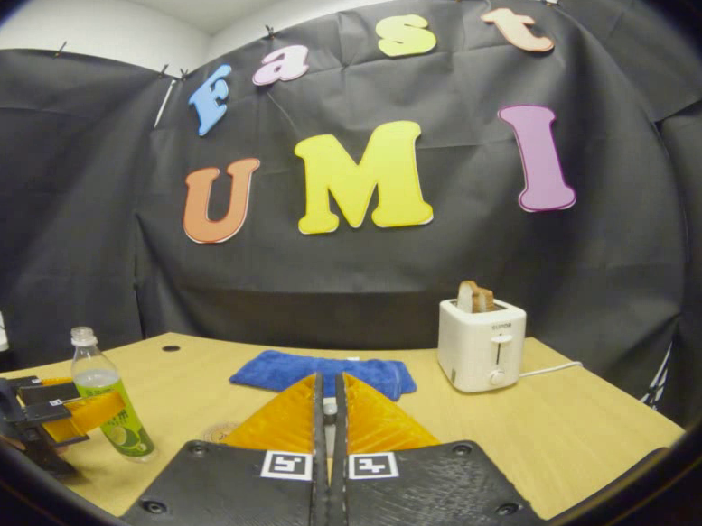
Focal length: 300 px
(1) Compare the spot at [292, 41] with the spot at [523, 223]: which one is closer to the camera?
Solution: spot at [523, 223]
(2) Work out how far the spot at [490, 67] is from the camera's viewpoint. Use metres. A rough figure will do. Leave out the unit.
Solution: 0.59
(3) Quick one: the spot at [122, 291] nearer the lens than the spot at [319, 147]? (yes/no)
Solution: No.
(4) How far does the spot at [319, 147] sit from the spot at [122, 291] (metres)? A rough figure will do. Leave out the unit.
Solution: 0.92
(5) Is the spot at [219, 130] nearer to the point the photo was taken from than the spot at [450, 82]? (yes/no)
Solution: No.
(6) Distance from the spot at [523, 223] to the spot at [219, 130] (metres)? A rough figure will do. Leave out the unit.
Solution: 1.01
